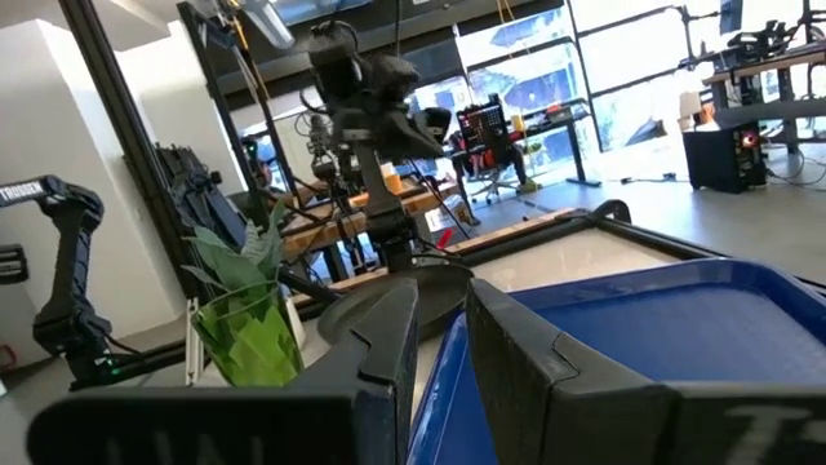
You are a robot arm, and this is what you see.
Are my finger tips less than 0.2 metres off from the potted plant located at (241,327)? Write 1 for yes and 0 for no.

0

